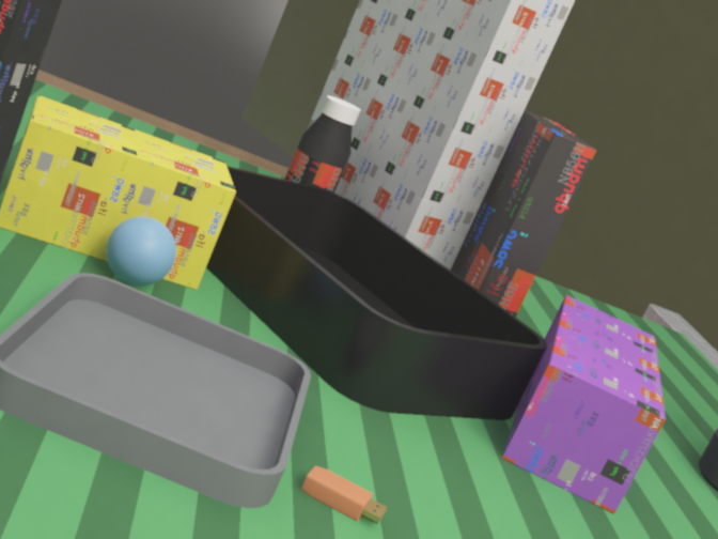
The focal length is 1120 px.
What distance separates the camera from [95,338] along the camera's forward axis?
59.0 centimetres

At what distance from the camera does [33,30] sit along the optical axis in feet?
2.008

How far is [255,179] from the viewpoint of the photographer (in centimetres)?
86.6

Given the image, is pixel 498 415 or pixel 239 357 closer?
pixel 239 357

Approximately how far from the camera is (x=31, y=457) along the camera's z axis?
0.462 metres

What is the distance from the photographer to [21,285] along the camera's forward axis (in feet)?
2.044

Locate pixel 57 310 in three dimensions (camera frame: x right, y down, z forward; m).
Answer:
(-0.163, 0.022, 0.600)

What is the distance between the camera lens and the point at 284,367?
63.9cm

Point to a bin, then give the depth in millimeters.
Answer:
(385, 280), 875 millimeters

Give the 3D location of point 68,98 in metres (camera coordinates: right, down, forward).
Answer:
(-0.285, -0.167, 1.094)

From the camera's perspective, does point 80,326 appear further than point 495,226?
No

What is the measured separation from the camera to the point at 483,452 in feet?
2.209

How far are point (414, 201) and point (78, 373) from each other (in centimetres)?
40.0

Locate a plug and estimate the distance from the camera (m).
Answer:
[342, 495], 0.525 m

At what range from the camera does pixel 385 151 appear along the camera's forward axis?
926 millimetres

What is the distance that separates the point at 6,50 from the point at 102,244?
0.151 meters

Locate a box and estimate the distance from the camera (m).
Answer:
(523, 210), 0.823 m

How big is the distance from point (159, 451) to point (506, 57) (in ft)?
1.593

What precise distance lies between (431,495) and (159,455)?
164mm

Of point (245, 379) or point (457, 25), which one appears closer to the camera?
point (245, 379)
